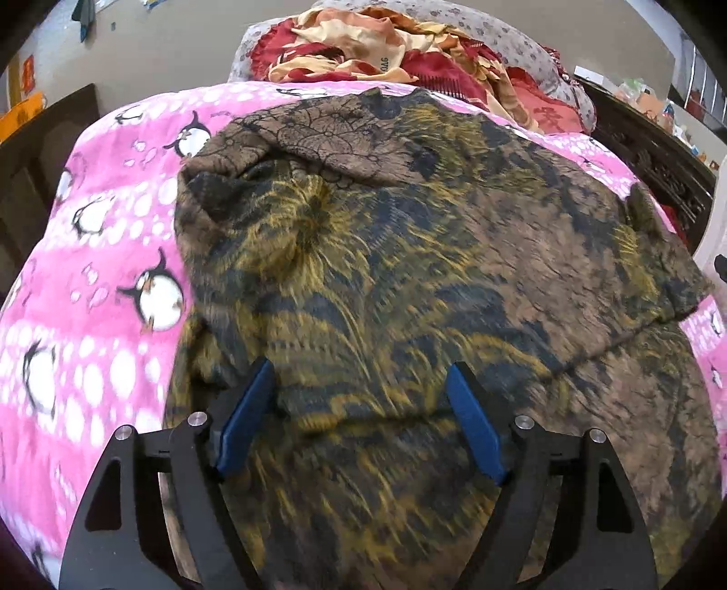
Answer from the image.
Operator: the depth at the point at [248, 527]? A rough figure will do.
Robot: Somewhere near 8 cm.
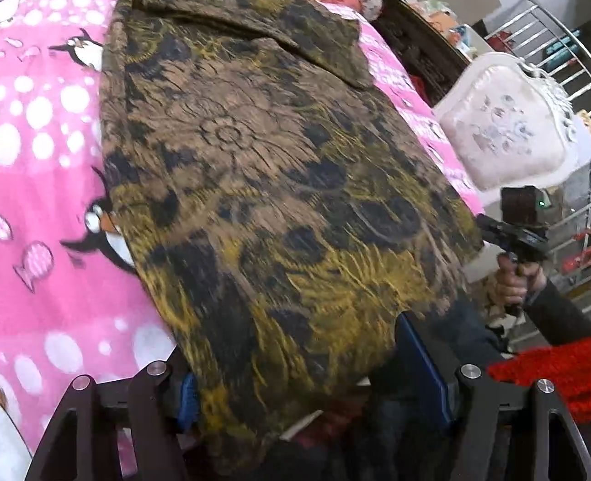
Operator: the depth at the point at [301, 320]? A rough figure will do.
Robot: Somewhere near 15 cm.
